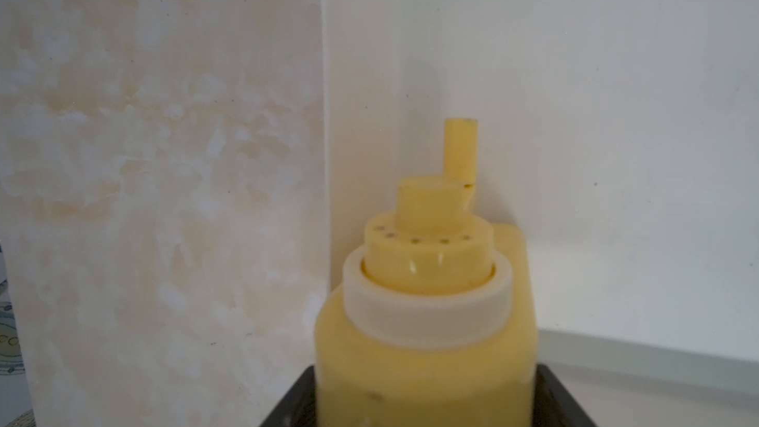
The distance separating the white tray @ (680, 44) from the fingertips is 12.3 centimetres.
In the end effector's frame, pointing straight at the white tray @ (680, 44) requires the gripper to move up.
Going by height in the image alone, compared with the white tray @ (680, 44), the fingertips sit lower.
